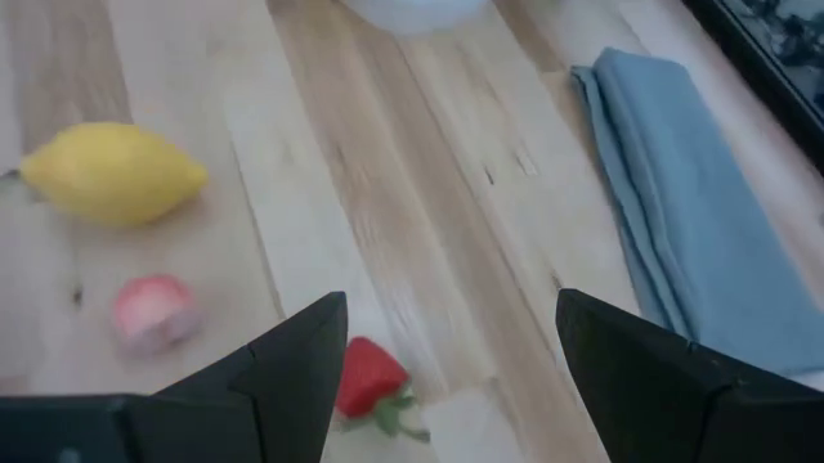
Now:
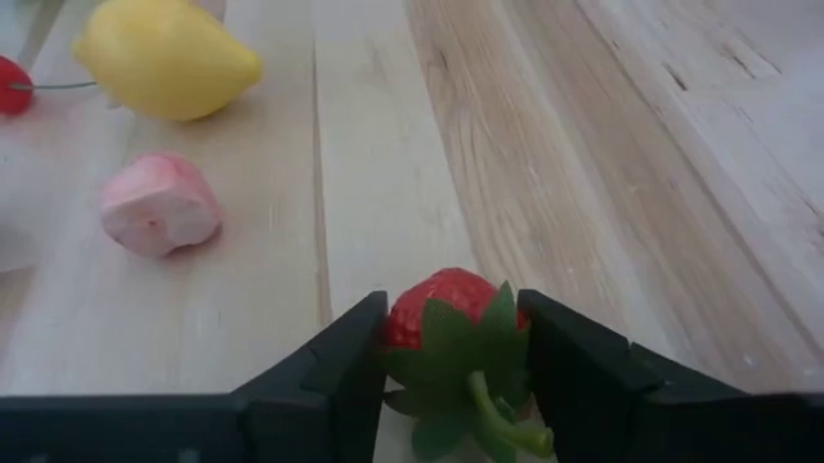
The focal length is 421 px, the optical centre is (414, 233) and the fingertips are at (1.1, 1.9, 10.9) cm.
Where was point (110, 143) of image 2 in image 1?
[54, 243]
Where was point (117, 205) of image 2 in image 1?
[145, 327]
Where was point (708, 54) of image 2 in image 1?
[505, 158]
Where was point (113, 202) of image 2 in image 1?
[140, 325]
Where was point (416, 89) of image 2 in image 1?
[324, 180]
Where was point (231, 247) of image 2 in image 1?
[209, 333]
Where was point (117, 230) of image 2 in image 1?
[138, 343]
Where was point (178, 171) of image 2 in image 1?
[180, 294]
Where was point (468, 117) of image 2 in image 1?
[365, 203]
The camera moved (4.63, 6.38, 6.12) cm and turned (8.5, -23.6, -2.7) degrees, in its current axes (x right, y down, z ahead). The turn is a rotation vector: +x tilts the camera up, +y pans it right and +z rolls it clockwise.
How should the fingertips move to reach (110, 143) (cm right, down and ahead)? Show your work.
In image 1: (54, 243)
Lens distortion: small
Without the rotation = (54, 243) rotated by (-8.5, 23.6, 2.7) degrees = (282, 288)
Parallax in x = 282 - 110 = 172 px
Pixels from centre = 282 - 414 = -132 px
Depth = (focal length · move right - pixels from centre · move ahead) / parallax = (421 · 4.63 - (-132) · 6.12) / 172 = (1949.23 - (-807.84)) / 172 = 2757.07 / 172 = 16.0 cm
Right of the camera ≈ -11.7 cm
Down from the camera ≈ -3.5 cm
From the fingertips = (right, down, depth) - fingertips = (-11.7, -3.5, 16.0) - (1.1, 1.9, 10.9) = (-12.8, -5.4, 5.1) cm
If I closed now, would that point be between the fingertips? no
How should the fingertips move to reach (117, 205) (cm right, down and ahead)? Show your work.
In image 1: (145, 327)
Lens distortion: small
Without the rotation = (145, 327) rotated by (-8.5, 23.6, 2.7) degrees = (337, 368)
Parallax in x = 337 - 117 = 220 px
Pixels from centre = 337 - 414 = -77 px
Depth = (focal length · move right - pixels from centre · move ahead) / parallax = (421 · 4.63 - (-77) · 6.12) / 220 = (1949.23 - (-471.24)) / 220 = 2420.47 / 220 = 11.0 cm
Right of the camera ≈ -7.9 cm
Down from the camera ≈ -0.8 cm
From the fingertips = (right, down, depth) - fingertips = (-7.9, -0.8, 11.0) - (1.1, 1.9, 10.9) = (-9.0, -2.7, 0.1) cm
If I closed now, would that point be between the fingertips? no
